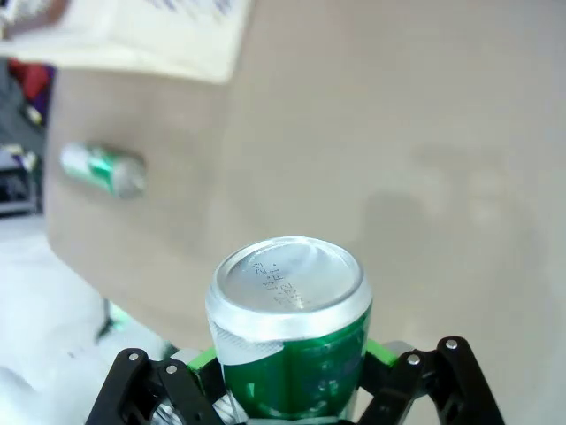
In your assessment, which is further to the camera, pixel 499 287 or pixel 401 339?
pixel 401 339

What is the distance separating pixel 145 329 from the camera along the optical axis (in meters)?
0.608

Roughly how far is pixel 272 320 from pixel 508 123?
0.882ft

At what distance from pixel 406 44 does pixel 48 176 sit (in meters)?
0.602

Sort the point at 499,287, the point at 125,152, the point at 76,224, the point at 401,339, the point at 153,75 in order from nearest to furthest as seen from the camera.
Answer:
the point at 499,287
the point at 401,339
the point at 153,75
the point at 125,152
the point at 76,224

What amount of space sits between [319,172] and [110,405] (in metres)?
0.260

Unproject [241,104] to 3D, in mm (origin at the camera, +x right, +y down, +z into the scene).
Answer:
(-42, -117, 322)

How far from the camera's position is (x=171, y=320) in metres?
0.408

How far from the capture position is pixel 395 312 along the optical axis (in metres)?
0.291

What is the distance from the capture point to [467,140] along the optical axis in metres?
0.246

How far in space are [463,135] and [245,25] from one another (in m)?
0.243

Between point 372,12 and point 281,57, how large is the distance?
0.101 meters

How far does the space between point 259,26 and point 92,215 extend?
0.363m

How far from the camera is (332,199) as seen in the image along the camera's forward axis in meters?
0.301

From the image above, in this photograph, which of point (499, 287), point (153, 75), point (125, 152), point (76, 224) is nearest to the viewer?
point (499, 287)

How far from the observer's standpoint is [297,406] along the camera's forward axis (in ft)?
0.296

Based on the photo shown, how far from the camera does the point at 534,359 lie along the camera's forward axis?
0.774ft

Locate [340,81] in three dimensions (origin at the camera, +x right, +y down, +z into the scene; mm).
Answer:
(53, -127, 281)

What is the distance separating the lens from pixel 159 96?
0.362 metres

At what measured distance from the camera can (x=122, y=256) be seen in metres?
0.429

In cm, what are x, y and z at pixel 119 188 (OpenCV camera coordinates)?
(-19.4, -3.7, 35.6)

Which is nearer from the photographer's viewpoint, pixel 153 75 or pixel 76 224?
pixel 153 75

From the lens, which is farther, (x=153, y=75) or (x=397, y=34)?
(x=153, y=75)
